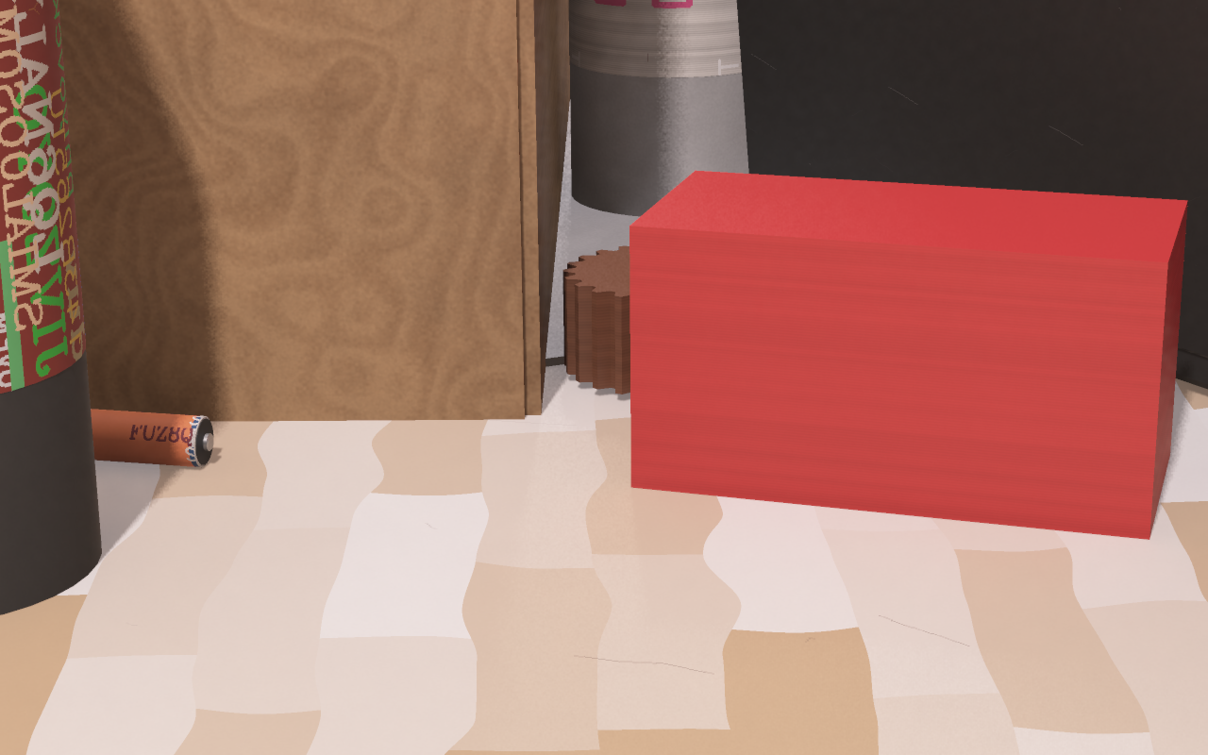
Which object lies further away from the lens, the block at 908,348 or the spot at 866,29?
spot at 866,29
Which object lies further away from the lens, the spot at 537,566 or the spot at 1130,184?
spot at 1130,184
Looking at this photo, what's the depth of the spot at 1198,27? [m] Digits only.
0.493
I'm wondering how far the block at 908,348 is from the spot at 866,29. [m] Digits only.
0.159
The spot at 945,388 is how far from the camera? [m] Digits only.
0.447
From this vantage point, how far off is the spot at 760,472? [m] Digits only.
0.464
